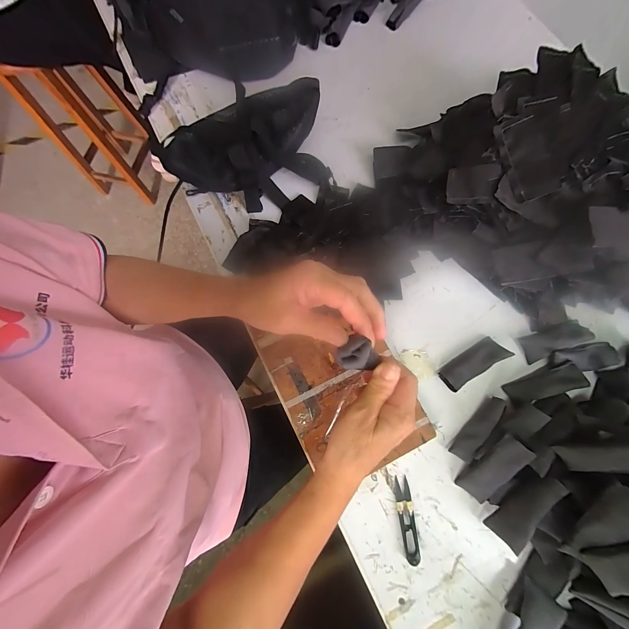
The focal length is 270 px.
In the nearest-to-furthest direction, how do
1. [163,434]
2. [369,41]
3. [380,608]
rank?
1. [163,434]
2. [380,608]
3. [369,41]

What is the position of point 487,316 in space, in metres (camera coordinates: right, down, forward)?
(0.285, 0.004, 0.441)

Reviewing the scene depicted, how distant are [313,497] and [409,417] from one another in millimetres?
106

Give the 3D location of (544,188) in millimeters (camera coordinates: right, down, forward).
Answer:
(326, -178, 379)

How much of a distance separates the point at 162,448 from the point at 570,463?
0.48 metres

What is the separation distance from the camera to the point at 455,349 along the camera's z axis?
0.42 metres

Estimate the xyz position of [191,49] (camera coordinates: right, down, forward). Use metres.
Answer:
(-0.243, -0.524, 0.528)

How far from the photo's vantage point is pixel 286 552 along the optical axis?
22.0cm

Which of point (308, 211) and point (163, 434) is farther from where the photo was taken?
point (308, 211)

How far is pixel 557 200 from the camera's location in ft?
1.24

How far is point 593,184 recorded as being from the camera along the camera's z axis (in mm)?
369

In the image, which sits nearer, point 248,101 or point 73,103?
point 248,101

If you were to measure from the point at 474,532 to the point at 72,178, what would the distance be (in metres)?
2.39

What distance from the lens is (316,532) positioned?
22.6 centimetres

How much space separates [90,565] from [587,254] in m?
0.60

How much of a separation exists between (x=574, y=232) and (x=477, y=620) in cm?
52.8

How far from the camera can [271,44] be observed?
0.53 m

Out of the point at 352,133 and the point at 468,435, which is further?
the point at 352,133

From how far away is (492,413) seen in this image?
382 millimetres

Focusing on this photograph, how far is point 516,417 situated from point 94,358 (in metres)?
0.49

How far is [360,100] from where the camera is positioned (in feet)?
1.79

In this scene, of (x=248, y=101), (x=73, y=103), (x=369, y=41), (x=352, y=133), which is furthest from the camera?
(x=73, y=103)

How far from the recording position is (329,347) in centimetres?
40.8
